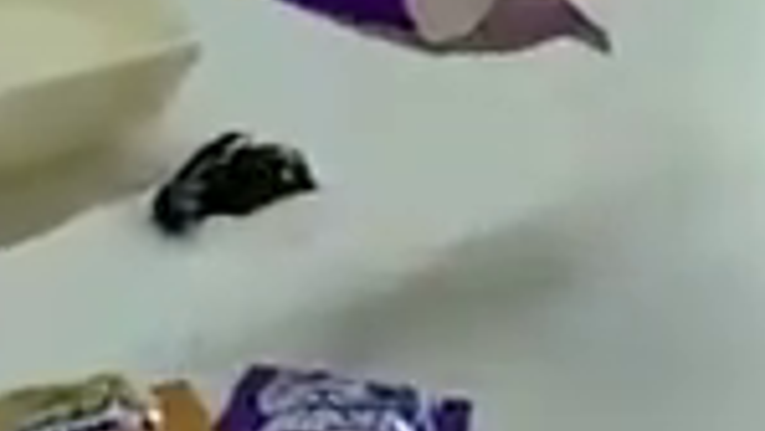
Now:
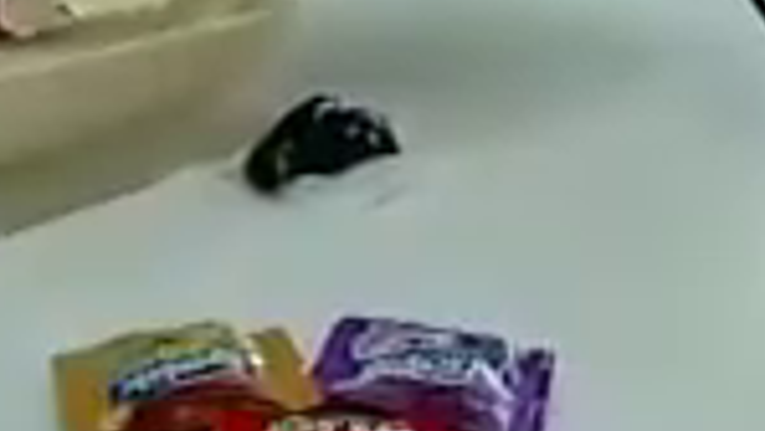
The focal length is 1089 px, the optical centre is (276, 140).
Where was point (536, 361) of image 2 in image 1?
[451, 412]
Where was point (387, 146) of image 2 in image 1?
[302, 183]
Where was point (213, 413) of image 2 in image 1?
out of view
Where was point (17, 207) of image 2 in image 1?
out of view
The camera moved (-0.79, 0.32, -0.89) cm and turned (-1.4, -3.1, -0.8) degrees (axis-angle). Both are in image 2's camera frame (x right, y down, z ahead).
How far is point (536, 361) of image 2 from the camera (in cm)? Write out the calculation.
Match in image 1: (451, 412)
Lens distortion: too large to triangulate
Estimated depth ≈ 20.1 cm
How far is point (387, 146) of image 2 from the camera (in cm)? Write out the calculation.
Match in image 1: (302, 183)
Lens distortion: small
With the camera's turn undone = (302, 183) rotated by (1.4, 3.1, 0.8) degrees = (361, 157)
Parallax in x = 361 − 387 = -26 px
Pixels from centre = 361 − 276 = 85 px
Depth = (focal length × move right − pixels from centre × move ahead) ÷ parallax = (1089 × (-0.79) − 85 × (-0.89)) ÷ (-26) = (-860.31 − (-75.65)) ÷ (-26) = -784.66 ÷ (-26) = 30.2 cm
